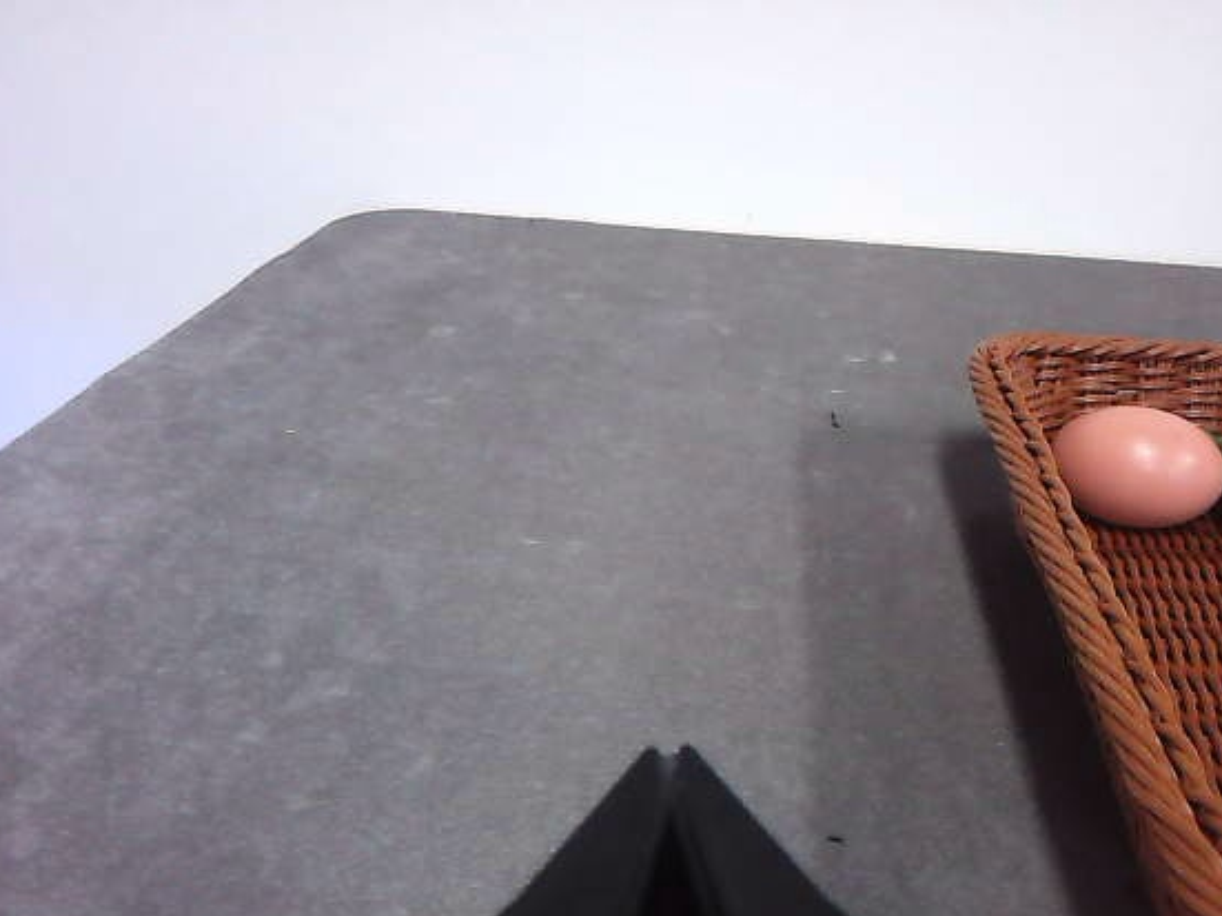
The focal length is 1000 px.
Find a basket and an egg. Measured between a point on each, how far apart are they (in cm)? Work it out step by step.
Basket: pixel (1218, 664), depth ≈ 31.4 cm
Egg: pixel (1138, 466), depth ≈ 35.7 cm
Offset across the image ≈ 6.4 cm
Depth offset = 35.7 - 31.4 = 4.3 cm
Total distance = sqrt(offset across the image^2 + depth offset^2) = sqrt(6.4^2 + 4.3^2) = 7.7 cm
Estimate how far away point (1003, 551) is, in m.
0.39
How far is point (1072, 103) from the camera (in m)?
0.65
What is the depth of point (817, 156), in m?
0.68
